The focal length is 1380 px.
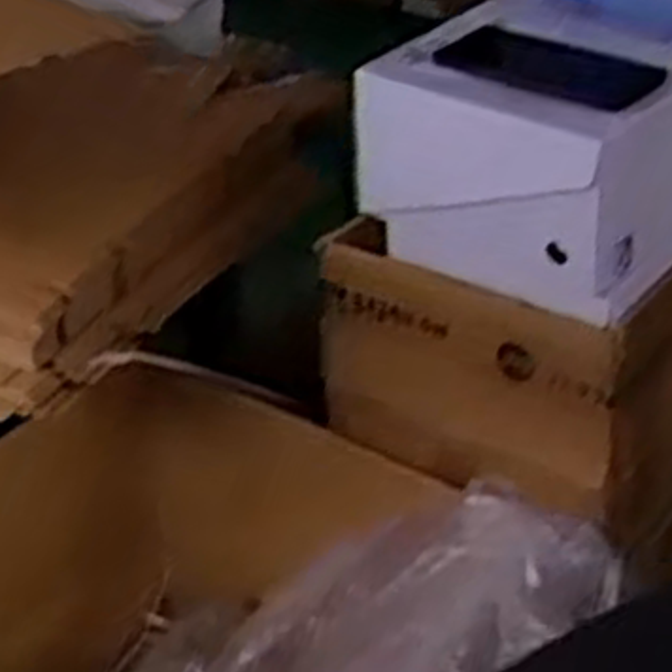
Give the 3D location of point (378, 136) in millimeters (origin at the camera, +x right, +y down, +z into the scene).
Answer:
(31, -146, 1011)

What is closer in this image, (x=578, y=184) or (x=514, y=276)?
(x=578, y=184)

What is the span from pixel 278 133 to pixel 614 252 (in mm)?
409

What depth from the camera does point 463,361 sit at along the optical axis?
106.9 cm

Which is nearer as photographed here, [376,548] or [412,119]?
[412,119]

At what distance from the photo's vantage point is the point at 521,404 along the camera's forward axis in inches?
41.71

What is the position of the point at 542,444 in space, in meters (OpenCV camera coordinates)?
(0.159, 0.084, 1.067)

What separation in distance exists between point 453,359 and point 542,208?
0.163 m

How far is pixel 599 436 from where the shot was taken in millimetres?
1028

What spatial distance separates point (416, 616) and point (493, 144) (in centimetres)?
35.2

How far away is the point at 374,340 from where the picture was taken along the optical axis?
111.0 cm

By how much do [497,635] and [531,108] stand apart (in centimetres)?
38.1

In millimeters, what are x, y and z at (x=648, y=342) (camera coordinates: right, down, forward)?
(235, 5, 1043)

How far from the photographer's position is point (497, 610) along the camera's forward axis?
1018mm

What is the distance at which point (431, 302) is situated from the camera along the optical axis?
1.075 meters

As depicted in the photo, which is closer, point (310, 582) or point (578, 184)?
point (578, 184)

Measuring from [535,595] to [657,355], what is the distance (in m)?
0.207

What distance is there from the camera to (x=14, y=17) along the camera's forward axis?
4.415ft

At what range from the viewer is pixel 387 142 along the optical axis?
100.7cm

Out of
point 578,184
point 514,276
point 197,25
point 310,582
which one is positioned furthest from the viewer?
point 197,25

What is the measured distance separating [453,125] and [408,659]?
1.265 ft

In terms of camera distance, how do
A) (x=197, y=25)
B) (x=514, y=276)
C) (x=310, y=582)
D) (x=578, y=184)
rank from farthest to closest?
1. (x=197, y=25)
2. (x=310, y=582)
3. (x=514, y=276)
4. (x=578, y=184)

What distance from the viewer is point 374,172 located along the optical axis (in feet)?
3.370
